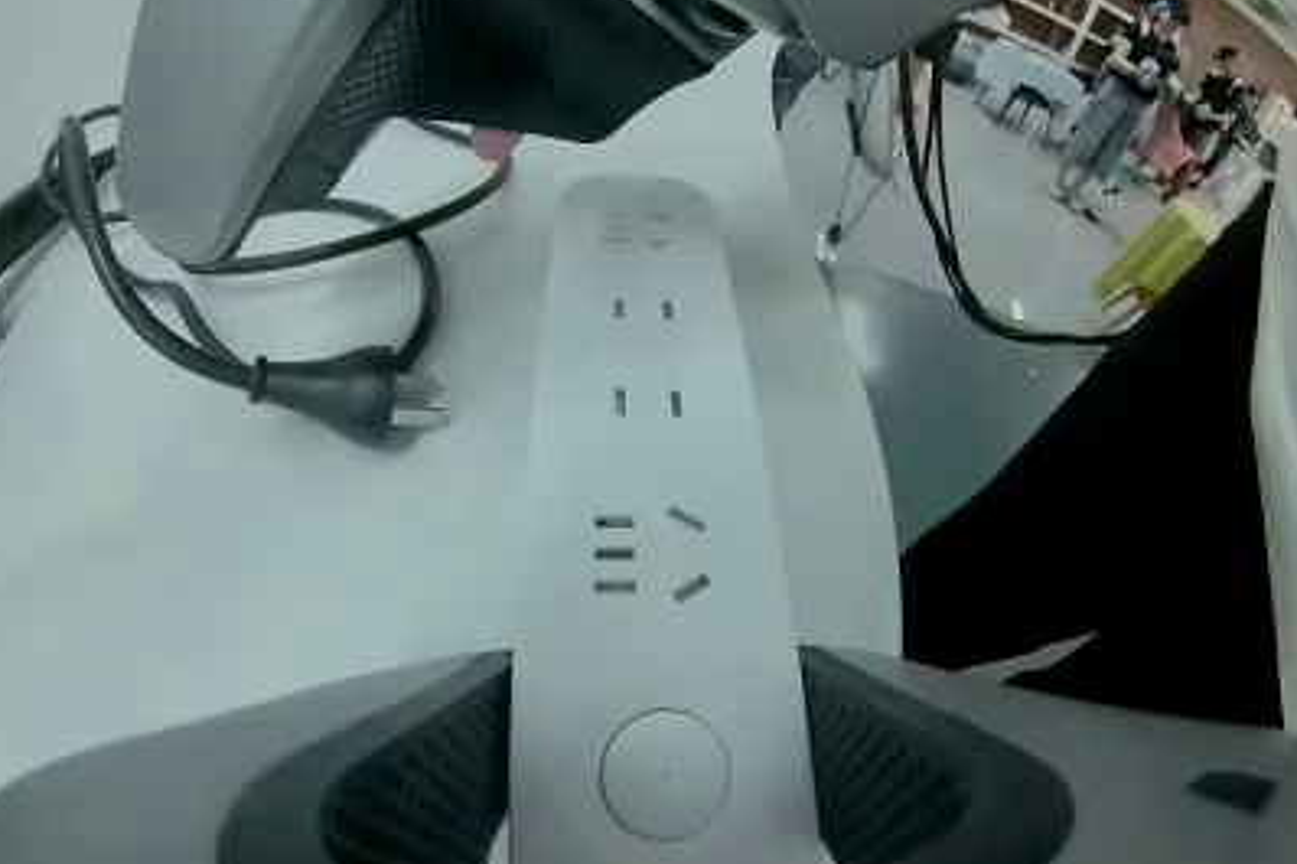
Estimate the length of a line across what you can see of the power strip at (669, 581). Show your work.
Actual size ≈ 5.3 cm
Edge pixels: (523, 581), (783, 581)
Apparent size = 783 - 523 = 260 px
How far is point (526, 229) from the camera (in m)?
0.197
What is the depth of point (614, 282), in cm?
12.5
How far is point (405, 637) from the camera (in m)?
0.113
